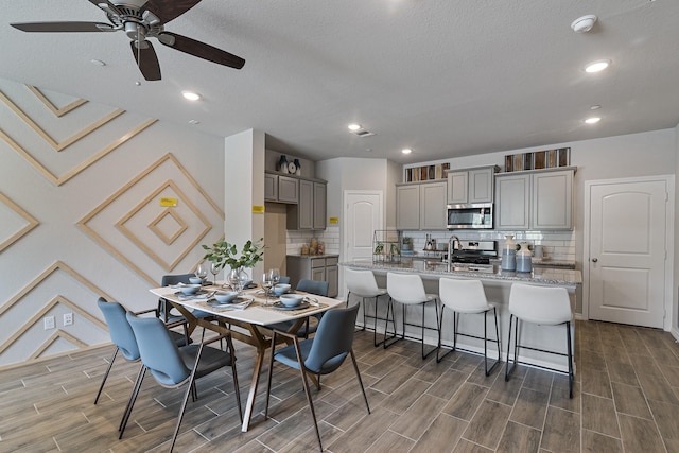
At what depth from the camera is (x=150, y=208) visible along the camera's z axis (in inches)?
158

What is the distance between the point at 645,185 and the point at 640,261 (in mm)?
1049

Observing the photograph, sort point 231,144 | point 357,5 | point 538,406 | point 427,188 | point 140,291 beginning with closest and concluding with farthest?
point 357,5 → point 538,406 → point 140,291 → point 231,144 → point 427,188

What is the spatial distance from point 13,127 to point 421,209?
559 cm

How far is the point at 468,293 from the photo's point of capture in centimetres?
299

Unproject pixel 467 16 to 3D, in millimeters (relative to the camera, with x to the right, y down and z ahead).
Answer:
(821, -1350, 2076)

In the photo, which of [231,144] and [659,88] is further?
[231,144]

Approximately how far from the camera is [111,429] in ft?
7.01

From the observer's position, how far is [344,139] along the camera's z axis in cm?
491

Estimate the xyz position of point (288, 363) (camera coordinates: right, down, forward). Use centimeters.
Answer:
(-34, 92, 216)

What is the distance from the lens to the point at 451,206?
5676mm

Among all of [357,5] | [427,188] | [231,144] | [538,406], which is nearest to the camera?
[357,5]

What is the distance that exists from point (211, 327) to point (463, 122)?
367 cm

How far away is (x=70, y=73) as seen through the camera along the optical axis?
290 cm

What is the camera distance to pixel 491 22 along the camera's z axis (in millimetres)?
2133

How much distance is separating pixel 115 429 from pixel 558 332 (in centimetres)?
366

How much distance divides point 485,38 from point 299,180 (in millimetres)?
3880

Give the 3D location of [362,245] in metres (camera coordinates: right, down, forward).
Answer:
(0.43, 0.36, 6.09)

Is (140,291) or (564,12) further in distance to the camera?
(140,291)

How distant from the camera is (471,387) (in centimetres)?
274

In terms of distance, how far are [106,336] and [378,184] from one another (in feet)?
15.4

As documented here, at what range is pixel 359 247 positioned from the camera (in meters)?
6.09

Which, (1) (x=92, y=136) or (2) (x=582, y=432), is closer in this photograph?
(2) (x=582, y=432)
